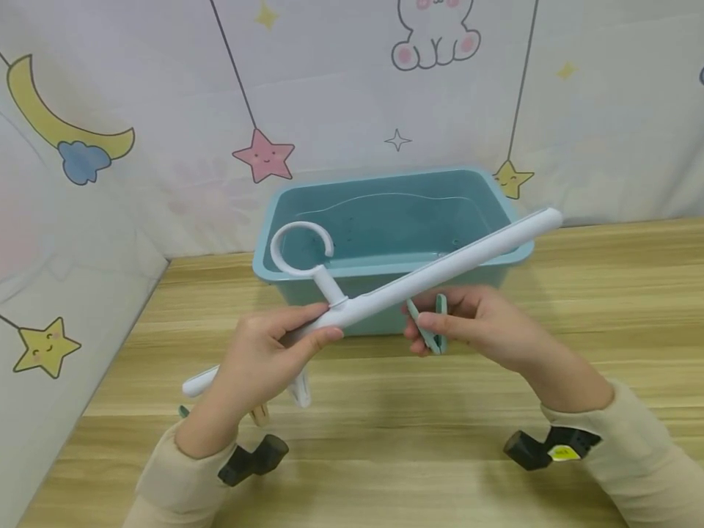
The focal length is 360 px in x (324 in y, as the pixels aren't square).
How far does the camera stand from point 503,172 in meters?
0.620

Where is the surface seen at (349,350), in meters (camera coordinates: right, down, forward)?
(-0.004, 0.138, 0.517)

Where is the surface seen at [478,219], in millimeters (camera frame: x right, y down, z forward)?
(195, -77, 571)

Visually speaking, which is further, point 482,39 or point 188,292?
point 188,292

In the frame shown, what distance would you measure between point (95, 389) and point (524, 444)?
1.823 feet

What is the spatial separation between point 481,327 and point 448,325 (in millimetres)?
25

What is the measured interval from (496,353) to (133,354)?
20.75 inches

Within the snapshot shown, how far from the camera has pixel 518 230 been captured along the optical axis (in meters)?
0.282

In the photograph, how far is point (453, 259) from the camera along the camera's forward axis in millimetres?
288

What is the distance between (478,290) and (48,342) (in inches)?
20.86

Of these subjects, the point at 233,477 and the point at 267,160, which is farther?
the point at 267,160

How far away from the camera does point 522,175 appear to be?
0.626m

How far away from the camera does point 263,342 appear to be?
277 mm

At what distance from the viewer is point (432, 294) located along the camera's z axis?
322mm

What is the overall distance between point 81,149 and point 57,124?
0.045 meters

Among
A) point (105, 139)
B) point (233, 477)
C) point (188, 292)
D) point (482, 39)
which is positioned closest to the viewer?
point (233, 477)

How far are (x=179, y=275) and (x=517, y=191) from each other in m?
0.648

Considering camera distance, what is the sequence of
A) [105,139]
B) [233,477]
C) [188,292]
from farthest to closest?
[188,292] > [105,139] > [233,477]

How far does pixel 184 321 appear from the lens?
1.923ft

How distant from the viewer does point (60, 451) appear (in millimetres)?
437

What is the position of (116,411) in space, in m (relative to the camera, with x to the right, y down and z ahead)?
(-0.322, 0.225, 0.473)

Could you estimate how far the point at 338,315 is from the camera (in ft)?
1.015

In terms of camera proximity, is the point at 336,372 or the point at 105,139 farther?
the point at 105,139
